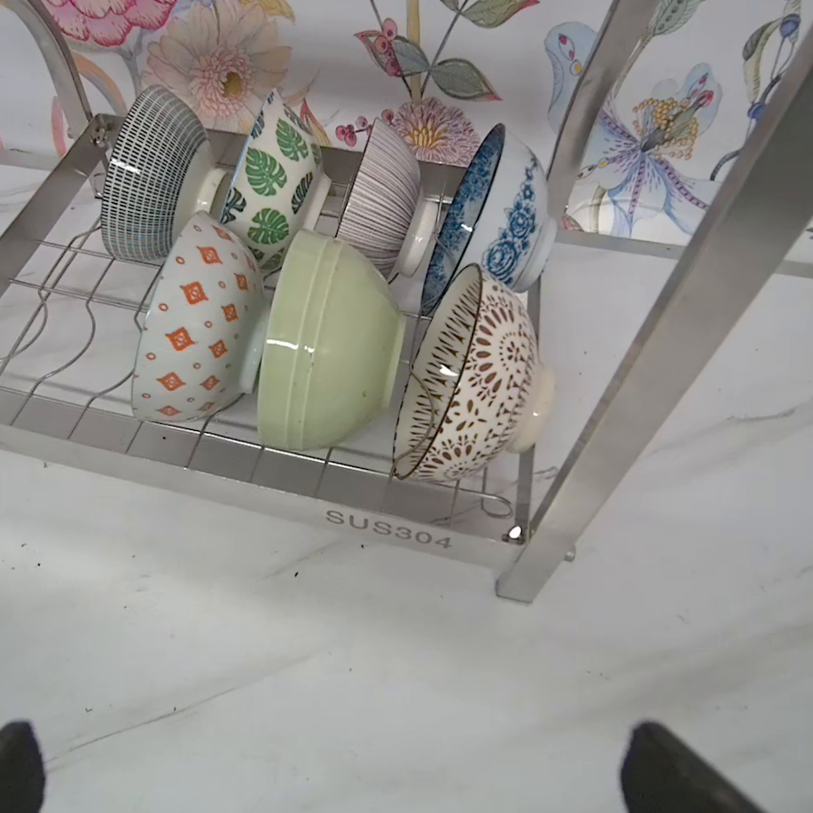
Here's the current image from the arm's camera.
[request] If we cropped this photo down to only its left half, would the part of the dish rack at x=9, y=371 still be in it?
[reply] Yes.
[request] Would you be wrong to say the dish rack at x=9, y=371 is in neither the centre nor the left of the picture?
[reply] Yes.
